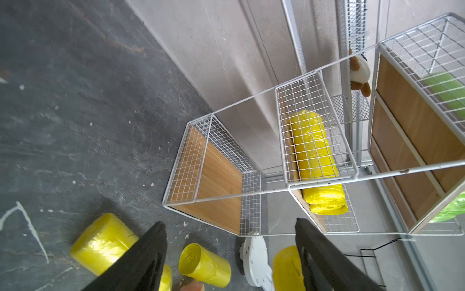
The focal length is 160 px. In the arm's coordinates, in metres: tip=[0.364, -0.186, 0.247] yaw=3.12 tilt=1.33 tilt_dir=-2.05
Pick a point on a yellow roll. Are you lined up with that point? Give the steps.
Yellow roll: at (202, 265)
Going straight down, the gripper lands at: (61, 244)
Offset right in the picture ≈ 0.203 m
Offset up in the picture ≈ -0.025 m
Picture right, in the arm's axes = (cos(yaw), sin(yaw)) = (cos(3.12), sin(3.12)) = (-1.000, 0.022)
Picture up, in the arm's axes = (-sin(yaw), cos(yaw)) = (-0.022, -1.000)
Move = offset right × picture right + offset up × picture up = 0.203 × (-1.000, 0.022) + (-0.025) × (-0.022, -1.000) = (-0.202, 0.029) m
Target = tip + move = (0.364, -0.186) + (-0.202, 0.029) = (0.162, -0.157) m
Length of the move = √((-0.202)² + 0.029²) = 0.204 m
Lined up (within 0.02 m)? 0.204 ≥ 0.02, so no
